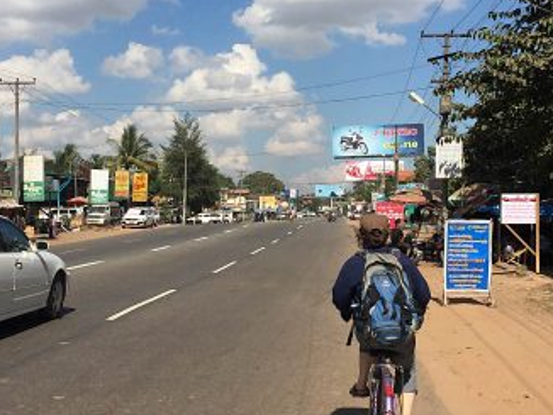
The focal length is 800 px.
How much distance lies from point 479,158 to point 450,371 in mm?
24572

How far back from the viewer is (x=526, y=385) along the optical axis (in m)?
8.27

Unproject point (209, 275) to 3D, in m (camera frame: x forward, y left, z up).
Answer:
(20.01, 1.67, -1.69)

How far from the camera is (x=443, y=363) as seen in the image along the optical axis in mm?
9537

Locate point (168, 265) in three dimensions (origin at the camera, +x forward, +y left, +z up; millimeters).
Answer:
(22887, 3073, -1641)

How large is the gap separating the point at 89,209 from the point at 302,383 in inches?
2534

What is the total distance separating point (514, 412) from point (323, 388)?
5.90ft

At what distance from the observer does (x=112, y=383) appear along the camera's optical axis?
7.74 meters

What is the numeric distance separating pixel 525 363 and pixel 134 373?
450 cm

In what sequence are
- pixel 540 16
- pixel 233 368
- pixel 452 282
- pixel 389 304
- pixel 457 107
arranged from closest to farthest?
pixel 389 304 → pixel 233 368 → pixel 452 282 → pixel 540 16 → pixel 457 107

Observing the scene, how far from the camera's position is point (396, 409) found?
17.0ft

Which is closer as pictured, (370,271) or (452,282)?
(370,271)

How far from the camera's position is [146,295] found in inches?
594

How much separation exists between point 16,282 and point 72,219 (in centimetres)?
6129

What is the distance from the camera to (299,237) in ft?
148

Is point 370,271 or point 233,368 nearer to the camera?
point 370,271

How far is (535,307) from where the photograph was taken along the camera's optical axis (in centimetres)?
1482

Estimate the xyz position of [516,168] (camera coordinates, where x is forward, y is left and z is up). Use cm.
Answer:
(2918, -867, 142)

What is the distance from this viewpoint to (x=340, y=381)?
8212 mm

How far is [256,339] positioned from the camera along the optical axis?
1070 cm

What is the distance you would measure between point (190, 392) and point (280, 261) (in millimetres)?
18329

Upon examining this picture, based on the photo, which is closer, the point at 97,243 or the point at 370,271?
the point at 370,271

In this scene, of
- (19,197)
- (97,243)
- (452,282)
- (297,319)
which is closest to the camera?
(297,319)
